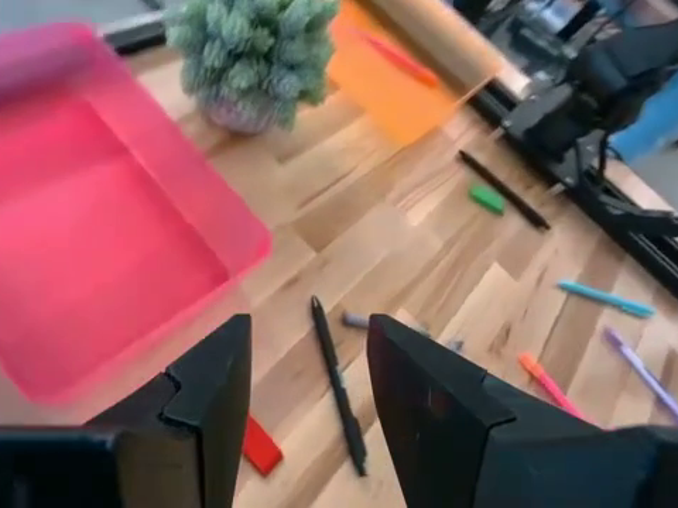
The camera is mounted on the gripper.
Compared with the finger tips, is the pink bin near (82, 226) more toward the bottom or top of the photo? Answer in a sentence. The pink bin near (82, 226) is closer to the top edge than the finger tips.
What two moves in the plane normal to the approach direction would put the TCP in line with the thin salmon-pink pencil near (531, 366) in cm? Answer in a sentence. That's 24.1 cm to the right and 19.7 cm down.
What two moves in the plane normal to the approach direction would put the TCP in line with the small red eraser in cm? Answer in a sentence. That's 2.0 cm to the left and 18.3 cm down.
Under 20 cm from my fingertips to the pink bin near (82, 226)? No.
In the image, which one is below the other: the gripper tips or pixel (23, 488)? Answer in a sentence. In the image, pixel (23, 488) is below the gripper tips.
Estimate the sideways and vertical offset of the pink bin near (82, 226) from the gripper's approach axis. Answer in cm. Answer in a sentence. In gripper coordinates, pointing the fingers straight at the pink bin near (82, 226) calls for a shift of 16.3 cm to the left and 4.4 cm down.
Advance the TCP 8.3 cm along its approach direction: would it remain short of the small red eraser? Yes.
